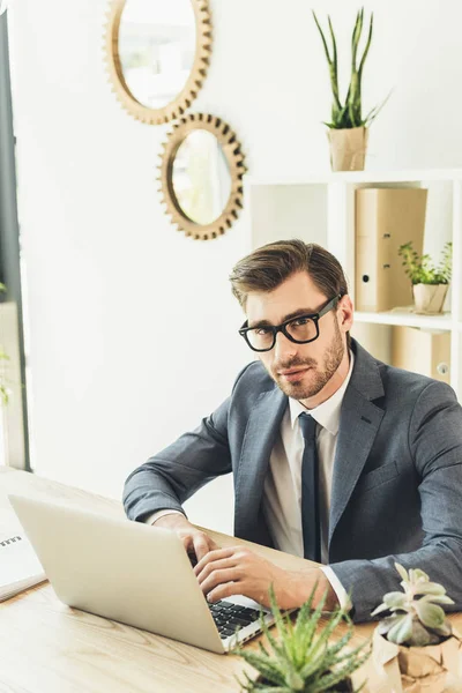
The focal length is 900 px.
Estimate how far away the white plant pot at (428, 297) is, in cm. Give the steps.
Opposite edges: (412, 292), (447, 292)
Physical size ≈ 9.9 cm
Size in the image = 447 − 412 = 35 px
Distance = focal length × physical size / size in the image = 900 × 9.9 / 35 = 254.6 cm
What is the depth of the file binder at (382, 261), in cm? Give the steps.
Opposite edges: (388, 187), (388, 310)
Physical size ≈ 36.0 cm
Size in the image = 310 − 187 = 123 px
Distance = focal length × physical size / size in the image = 900 × 36.0 / 123 = 263.4 cm
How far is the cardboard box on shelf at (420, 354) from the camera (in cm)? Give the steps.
Opposite edges: (391, 354), (450, 354)
Physical size ≈ 16.8 cm
Size in the image = 450 − 391 = 59 px
Distance = focal length × physical size / size in the image = 900 × 16.8 / 59 = 256.3 cm
